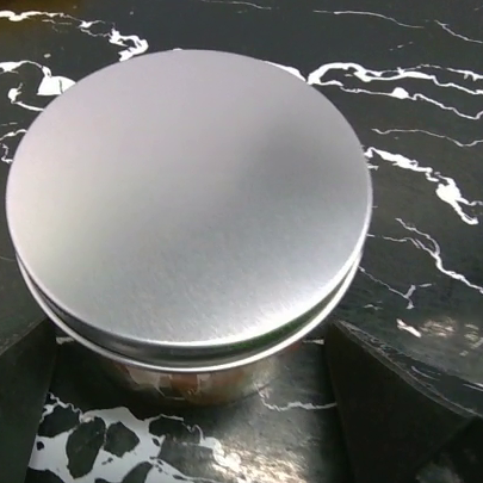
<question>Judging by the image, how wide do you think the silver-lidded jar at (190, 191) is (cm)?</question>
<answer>approximately 8.0 centimetres</answer>
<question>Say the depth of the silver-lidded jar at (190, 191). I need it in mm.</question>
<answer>approximately 100 millimetres</answer>
